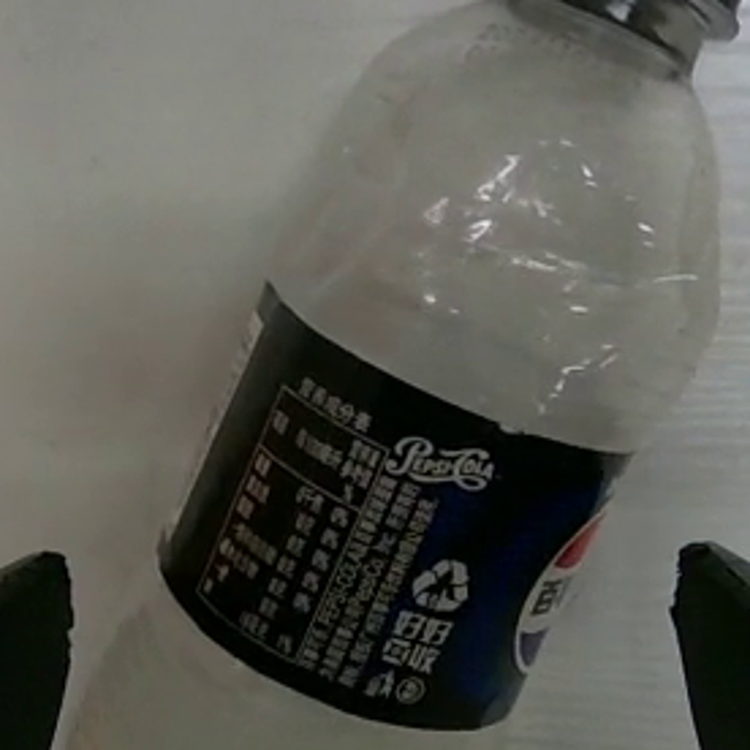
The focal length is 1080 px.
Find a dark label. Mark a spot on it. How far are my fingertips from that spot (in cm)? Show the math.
Where the fingertips would meet: pixel (372, 573), depth ~ 14.9 cm
Dark label: pixel (379, 547), depth ~ 12.9 cm
Ahead = object depth - fingertip depth = 12.9 - 14.9 = -2.0 cm
Right of the fingertips ~ 0.1 cm
Down from the fingertips ~ -0.6 cm
Total distance = sqrt(ahead**2 + right**2 + down**2) = sqrt((-2.0)**2 + 0.1**2 + (-0.6)**2) = 2.1 cm
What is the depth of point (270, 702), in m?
0.14
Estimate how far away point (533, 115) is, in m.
0.12
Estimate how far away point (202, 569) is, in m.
0.14
